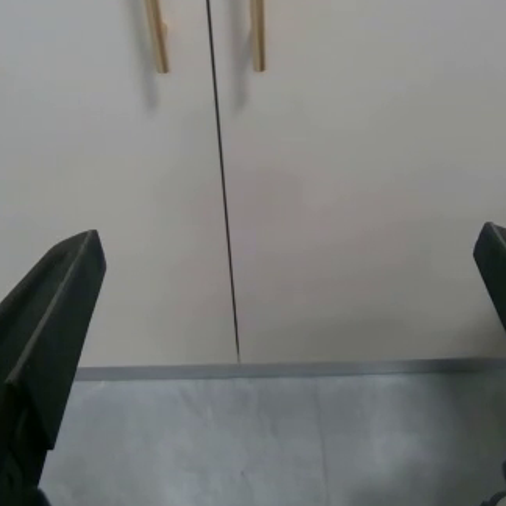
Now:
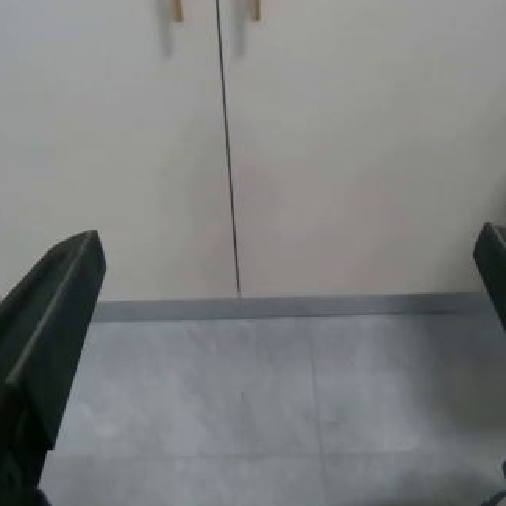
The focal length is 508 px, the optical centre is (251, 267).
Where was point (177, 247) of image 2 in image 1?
[167, 313]
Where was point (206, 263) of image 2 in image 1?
[201, 328]
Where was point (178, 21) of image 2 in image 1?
[164, 71]
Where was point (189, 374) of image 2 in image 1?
[183, 446]
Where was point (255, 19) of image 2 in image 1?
[258, 69]
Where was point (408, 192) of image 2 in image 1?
[435, 255]
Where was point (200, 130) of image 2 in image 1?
[193, 191]
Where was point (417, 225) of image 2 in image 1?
[444, 289]
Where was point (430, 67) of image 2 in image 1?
[470, 121]
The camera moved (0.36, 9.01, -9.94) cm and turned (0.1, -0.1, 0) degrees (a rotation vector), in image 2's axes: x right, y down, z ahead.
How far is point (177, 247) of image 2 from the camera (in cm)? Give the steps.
Same point in image 1: (167, 313)
Lens distortion: small
Corrected for the turn = (167, 313) rotated by (-0.1, 0.1, 0) degrees = (168, 314)
Disparity in y = 314 - 247 = 67 px
Pixels from centre = 314 - 267 = 47 px
Depth = (focal length * move down - pixels from centre * move ahead) / disparity = (508 * 9.01 - 47 * (-9.94)) / 67 = (4577.08 - (-467.18)) / 67 = 5044.26 / 67 = 75.3 cm
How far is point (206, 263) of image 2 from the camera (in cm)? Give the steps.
Same point in image 1: (201, 328)
Lens distortion: small
Corrected for the turn = (201, 328) rotated by (-0.1, 0.1, 0) degrees = (202, 329)
Disparity in y = 329 - 263 = 66 px
Pixels from centre = 329 - 267 = 62 px
Depth = (focal length * move down - pixels from centre * move ahead) / disparity = (508 * 9.01 - 62 * (-9.94)) / 66 = (4577.08 - (-616.28)) / 66 = 5193.36 / 66 = 78.7 cm
